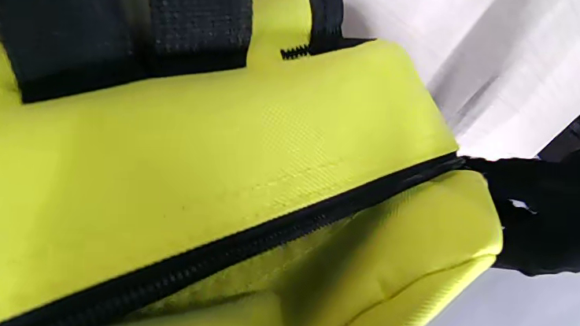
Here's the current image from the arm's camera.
Operator: The yellow cloth at <69, 176> is less than 6.6 cm from camera, true?
[A] Yes
[B] No
Robot: B
Operator: Identify whichever of the surface at <414, 31> and the surface at <338, 54> lies farther from the camera.
[A] the surface at <414, 31>
[B] the surface at <338, 54>
Robot: A
Operator: I want the depth gap: how far behind the surface at <279, 142> is the surface at <329, 13>?
[A] 1.2 cm
[B] 2.5 cm
Robot: B
Operator: depth of the surface at <274, 4>
[A] 12.6 cm
[B] 7.6 cm
Robot: A
Operator: At what distance from the camera does the surface at <493, 318> appear?
[A] 208.9 cm
[B] 98.4 cm
Robot: B
Operator: distance camera the surface at <560, 57>
[A] 18.1 cm
[B] 75.1 cm
[C] 36.8 cm
[D] 152.9 cm
Robot: C
